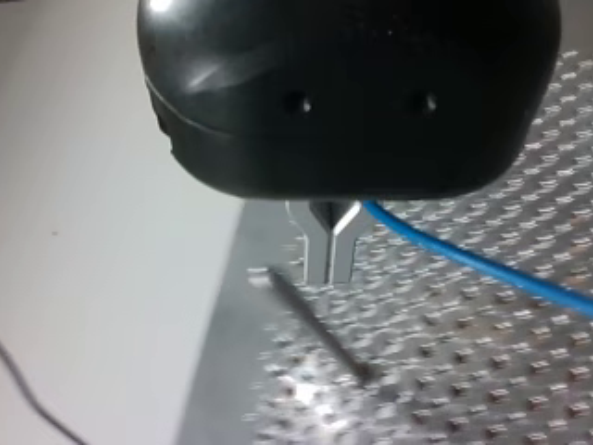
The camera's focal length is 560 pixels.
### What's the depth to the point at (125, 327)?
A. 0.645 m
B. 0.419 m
B.

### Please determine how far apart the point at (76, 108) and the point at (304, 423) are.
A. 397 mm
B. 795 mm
A.

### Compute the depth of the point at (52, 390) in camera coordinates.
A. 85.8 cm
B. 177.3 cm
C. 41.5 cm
C.

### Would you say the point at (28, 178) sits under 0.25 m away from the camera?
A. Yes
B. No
B.

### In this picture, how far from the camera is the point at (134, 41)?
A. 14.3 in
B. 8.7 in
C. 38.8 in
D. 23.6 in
D.

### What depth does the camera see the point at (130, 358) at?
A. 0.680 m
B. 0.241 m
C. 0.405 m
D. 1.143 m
C.

